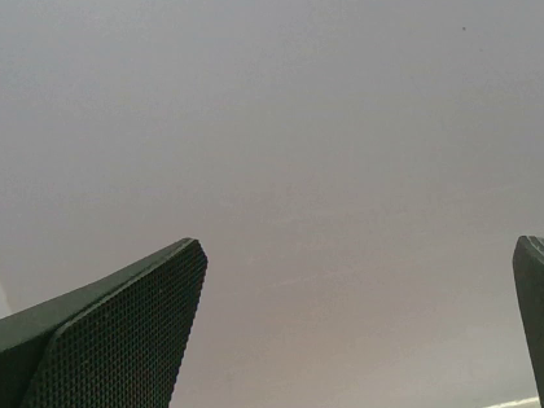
Input: is the spot at (144, 387) nearer to camera compared to the spot at (80, 207)
Yes or no?
Output: Yes
Input: Which one is more distant from the lens: the spot at (56, 244) or the spot at (526, 53)?
Output: The spot at (56, 244)
Input: Depth to the spot at (47, 188), please.
Output: 66.9 cm
Input: Tell me the distance from the camera to the spot at (534, 70).
Output: 58.2 cm
